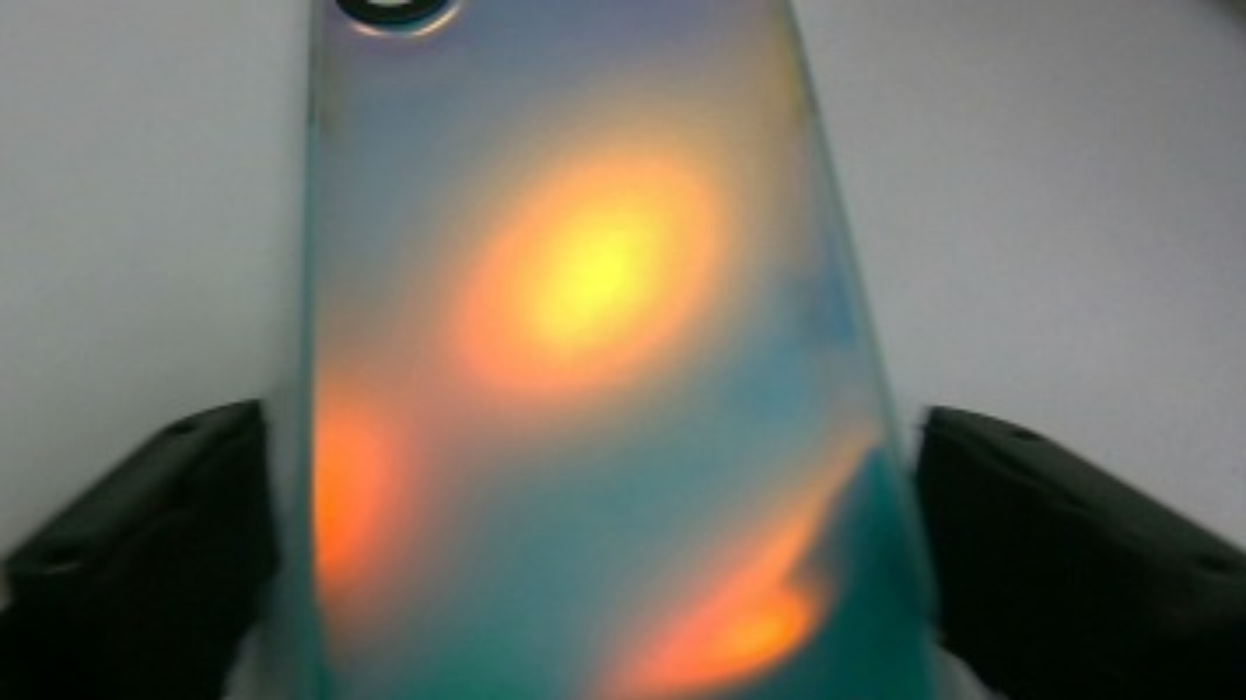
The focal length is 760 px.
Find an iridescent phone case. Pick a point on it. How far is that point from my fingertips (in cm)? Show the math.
Where the fingertips would meet: at (585, 434), depth ≈ 11.2 cm
Iridescent phone case: at (607, 540), depth ≈ 9.0 cm
Ahead = object depth - fingertip depth = 9.0 - 11.2 = -2.2 cm
Right of the fingertips ≈ 0.1 cm
Down from the fingertips ≈ 1.2 cm
Distance = sqrt(ahead^2 + right^2 + down^2) = sqrt((-2.2)^2 + 0.1^2 + 1.2^2) = 2.5 cm
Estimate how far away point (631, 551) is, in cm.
8.9
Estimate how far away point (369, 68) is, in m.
0.125
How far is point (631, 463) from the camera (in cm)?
9.2
